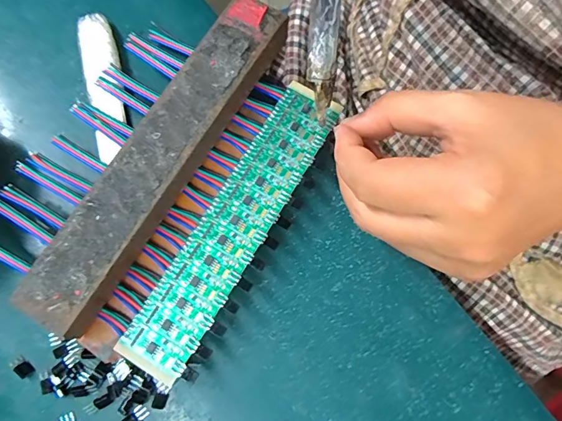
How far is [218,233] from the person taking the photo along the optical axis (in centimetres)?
20.8

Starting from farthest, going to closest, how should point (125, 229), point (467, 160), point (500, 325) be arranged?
point (500, 325), point (125, 229), point (467, 160)

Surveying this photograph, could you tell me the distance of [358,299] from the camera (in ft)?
0.71

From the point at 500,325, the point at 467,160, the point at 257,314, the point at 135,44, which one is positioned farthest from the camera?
the point at 500,325

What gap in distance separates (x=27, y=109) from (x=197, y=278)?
153mm

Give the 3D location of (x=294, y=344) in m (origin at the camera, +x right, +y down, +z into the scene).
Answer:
(0.007, 0.069, 0.210)

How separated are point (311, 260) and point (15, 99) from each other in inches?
7.95

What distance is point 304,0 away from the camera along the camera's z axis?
314 mm

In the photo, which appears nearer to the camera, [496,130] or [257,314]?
[496,130]

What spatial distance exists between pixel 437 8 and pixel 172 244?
8.48 inches

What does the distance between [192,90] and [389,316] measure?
6.06 inches

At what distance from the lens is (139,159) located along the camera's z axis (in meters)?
0.20

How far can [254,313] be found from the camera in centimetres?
21.4

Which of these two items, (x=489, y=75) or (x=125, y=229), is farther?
(x=489, y=75)

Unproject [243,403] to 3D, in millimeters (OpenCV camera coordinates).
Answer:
(-19, 96, 204)

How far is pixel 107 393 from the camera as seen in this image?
0.664 ft

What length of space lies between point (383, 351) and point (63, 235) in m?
0.17

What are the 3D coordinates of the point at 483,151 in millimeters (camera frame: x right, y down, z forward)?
(78, -23, 158)

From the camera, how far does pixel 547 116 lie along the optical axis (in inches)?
6.84

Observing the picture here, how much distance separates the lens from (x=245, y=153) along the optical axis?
21.8 cm

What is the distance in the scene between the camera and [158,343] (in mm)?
194

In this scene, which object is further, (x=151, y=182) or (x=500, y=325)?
(x=500, y=325)

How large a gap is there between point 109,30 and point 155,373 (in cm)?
20.0
